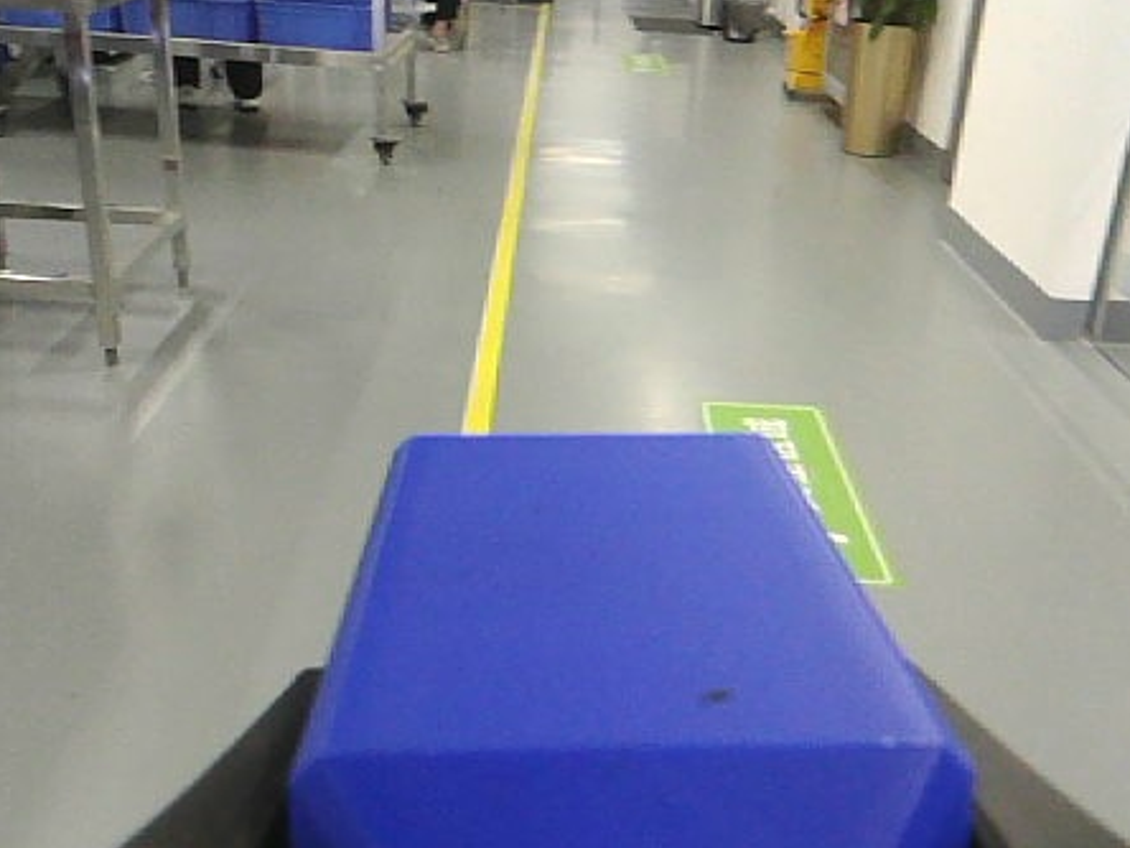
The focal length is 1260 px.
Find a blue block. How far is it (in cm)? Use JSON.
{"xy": [632, 777], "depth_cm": 9.1}
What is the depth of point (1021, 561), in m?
2.247
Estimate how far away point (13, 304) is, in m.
3.050
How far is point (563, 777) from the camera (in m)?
0.091
